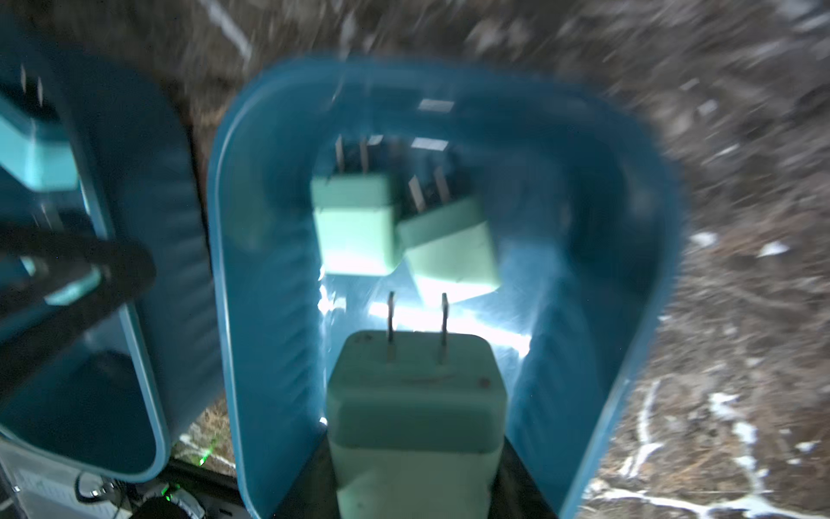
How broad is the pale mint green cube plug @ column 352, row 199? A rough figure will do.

4 centimeters or so.

